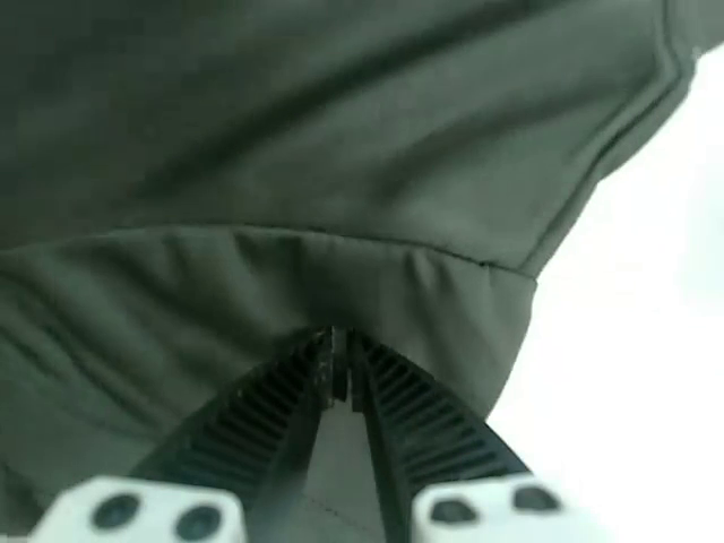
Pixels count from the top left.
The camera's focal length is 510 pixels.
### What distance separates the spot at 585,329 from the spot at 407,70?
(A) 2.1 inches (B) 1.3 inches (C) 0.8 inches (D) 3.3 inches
(D) 3.3 inches

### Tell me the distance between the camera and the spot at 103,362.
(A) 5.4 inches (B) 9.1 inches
(A) 5.4 inches

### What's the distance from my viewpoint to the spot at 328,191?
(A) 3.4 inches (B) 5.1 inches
(B) 5.1 inches

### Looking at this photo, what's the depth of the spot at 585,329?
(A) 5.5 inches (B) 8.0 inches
(A) 5.5 inches

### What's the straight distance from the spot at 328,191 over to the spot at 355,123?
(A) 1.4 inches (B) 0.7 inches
(B) 0.7 inches

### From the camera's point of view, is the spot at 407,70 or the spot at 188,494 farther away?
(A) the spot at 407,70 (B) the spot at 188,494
(A) the spot at 407,70

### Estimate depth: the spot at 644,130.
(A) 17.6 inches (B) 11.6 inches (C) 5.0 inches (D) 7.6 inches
(C) 5.0 inches

